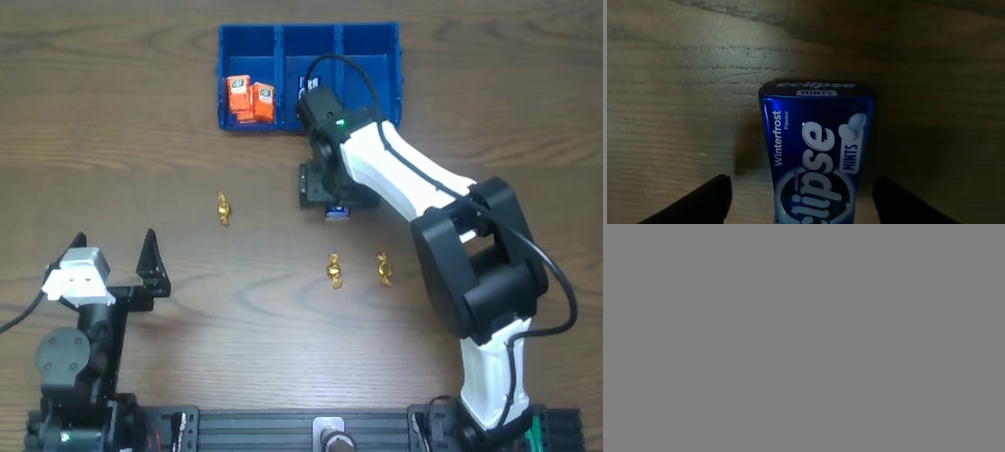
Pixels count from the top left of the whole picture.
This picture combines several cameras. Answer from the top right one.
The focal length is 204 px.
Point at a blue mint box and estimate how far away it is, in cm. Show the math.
Position in the image: (818, 162)
Opposite edges: (768, 151), (864, 151)
Size in pixels = 864 - 768 = 96 px
Real size ≈ 3.4 cm
Distance from the camera = focal length × real size / size in pixels = 204 × 3.4 / 96 = 7.2 cm
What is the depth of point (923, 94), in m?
0.09
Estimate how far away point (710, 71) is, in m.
0.09
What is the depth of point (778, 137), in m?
0.07
